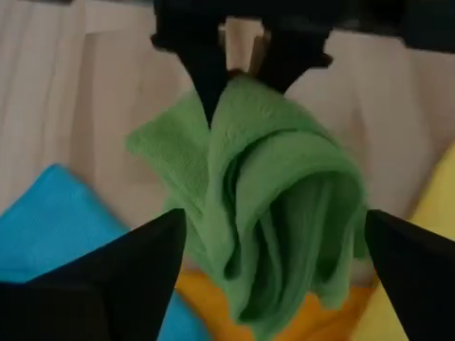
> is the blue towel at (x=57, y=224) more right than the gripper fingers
No
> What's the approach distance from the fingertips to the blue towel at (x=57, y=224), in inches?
Approximately 3.9 in
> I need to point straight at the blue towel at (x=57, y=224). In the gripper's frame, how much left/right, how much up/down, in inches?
Left by 6.0 in, down by 2.1 in
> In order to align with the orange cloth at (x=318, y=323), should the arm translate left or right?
Right
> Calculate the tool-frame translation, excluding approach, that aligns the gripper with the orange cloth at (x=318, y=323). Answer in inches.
Right by 1.1 in, down by 3.6 in
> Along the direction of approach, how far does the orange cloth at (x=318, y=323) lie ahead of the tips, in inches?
Approximately 1.8 in
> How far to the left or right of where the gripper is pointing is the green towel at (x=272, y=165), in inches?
Left by 0.2 in
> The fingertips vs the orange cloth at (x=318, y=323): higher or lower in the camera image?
Higher
